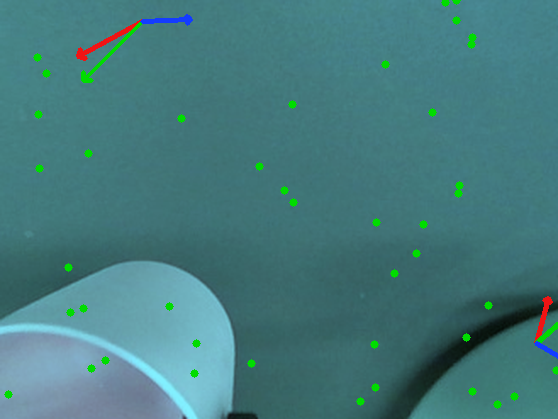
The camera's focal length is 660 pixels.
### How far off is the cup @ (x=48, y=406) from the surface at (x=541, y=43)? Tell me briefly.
Somewhere around 28.1 centimetres.

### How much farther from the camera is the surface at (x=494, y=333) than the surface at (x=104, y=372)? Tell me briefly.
13.4 centimetres, approximately.

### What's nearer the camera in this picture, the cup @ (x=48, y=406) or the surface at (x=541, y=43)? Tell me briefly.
The cup @ (x=48, y=406), I think.

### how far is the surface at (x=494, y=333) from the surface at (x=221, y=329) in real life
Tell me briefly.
21.1 centimetres

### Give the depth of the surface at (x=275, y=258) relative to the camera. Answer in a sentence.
I'd say 34.8 centimetres.

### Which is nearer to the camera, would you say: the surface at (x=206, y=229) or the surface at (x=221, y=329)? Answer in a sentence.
That would be the surface at (x=221, y=329).

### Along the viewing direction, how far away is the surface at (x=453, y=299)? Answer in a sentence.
It's 35.6 centimetres away.

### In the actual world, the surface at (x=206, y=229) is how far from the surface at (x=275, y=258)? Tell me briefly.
Straight line: 4.0 centimetres.

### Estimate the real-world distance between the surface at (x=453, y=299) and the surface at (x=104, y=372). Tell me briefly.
Approximately 20.2 centimetres.

